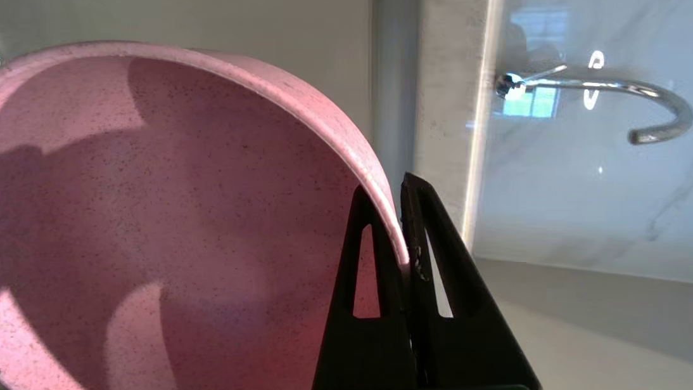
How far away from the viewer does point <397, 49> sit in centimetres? 25
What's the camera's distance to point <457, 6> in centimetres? 23
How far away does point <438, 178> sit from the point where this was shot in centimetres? 28
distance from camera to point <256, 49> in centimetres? 28
